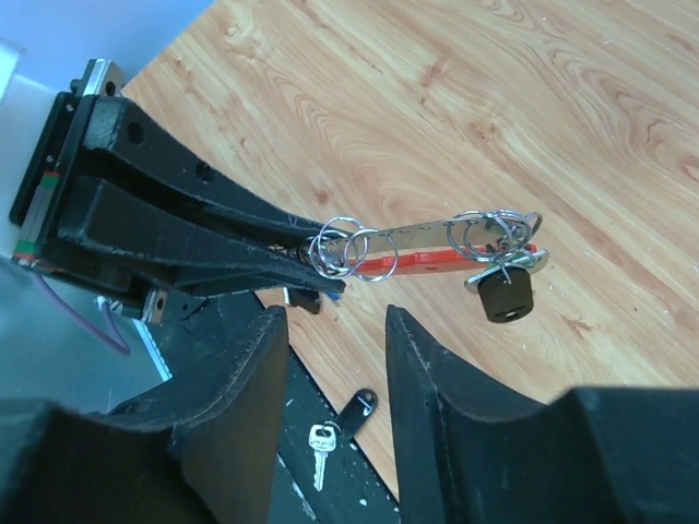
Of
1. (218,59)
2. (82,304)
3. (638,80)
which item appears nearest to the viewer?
(638,80)

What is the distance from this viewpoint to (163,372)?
47.9 centimetres

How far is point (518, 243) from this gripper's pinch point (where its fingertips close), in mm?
80

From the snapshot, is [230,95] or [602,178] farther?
[230,95]

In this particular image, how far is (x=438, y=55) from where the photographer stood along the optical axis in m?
0.486

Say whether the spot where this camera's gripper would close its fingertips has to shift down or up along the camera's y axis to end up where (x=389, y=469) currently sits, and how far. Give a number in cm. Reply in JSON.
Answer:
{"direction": "down", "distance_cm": 15.6}

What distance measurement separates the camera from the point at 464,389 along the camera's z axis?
0.079 meters

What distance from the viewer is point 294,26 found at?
559 millimetres

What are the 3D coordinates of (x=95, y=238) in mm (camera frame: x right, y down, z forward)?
(-81, -8, 147)

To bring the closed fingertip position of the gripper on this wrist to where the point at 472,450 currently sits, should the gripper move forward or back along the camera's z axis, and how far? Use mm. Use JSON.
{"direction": "back", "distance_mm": 99}

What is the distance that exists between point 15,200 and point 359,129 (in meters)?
0.385

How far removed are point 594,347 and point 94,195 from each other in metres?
0.363

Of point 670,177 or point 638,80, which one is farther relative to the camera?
point 638,80

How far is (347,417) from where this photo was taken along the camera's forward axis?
40.9 cm

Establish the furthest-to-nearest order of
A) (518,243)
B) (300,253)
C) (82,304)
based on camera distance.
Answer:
1. (82,304)
2. (300,253)
3. (518,243)

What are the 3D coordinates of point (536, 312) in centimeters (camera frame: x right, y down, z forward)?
(15.4, 4.2, 38.9)

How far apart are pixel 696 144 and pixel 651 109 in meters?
0.046

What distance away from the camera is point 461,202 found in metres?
0.435

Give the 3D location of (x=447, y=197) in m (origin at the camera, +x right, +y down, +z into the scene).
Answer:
(0.091, -0.061, 0.441)

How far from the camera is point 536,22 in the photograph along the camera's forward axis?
46.2 cm

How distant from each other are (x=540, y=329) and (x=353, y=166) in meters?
0.235

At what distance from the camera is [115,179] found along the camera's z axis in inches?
6.34

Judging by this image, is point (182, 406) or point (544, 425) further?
point (182, 406)

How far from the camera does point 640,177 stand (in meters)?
0.394

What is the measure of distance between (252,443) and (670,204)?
0.409m

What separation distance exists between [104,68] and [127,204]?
0.053 m

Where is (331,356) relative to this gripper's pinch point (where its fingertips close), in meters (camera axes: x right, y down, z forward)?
(-0.007, 0.070, 0.284)
